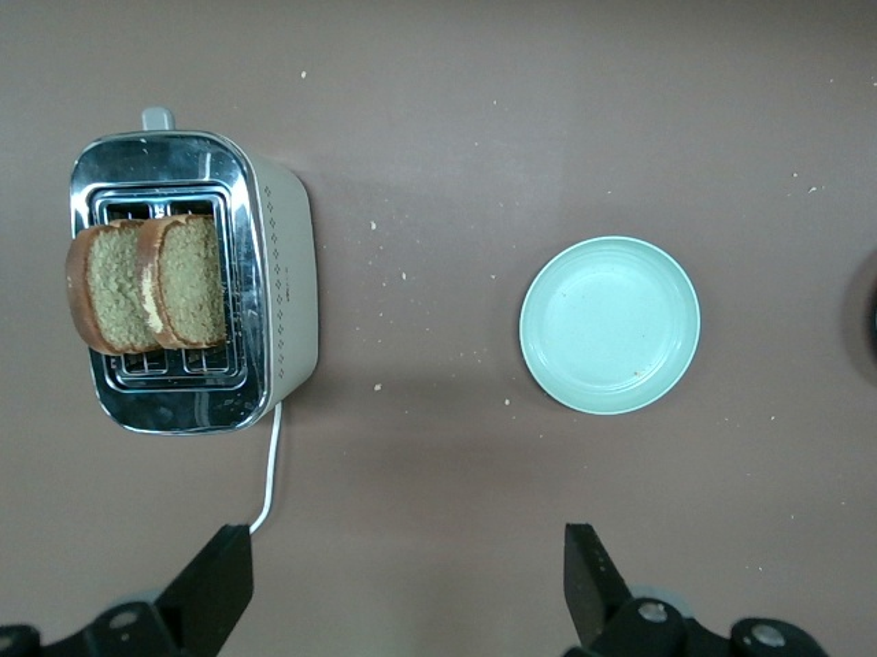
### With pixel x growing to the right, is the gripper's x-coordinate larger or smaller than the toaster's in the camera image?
Larger.

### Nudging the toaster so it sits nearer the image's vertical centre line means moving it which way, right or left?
Right.

